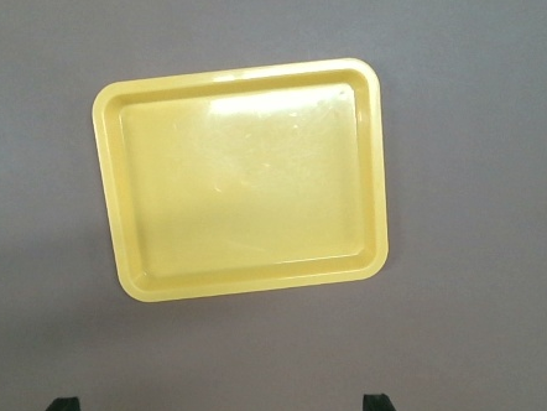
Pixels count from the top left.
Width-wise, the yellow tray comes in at 0.33 m.
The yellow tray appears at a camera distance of 0.59 m.
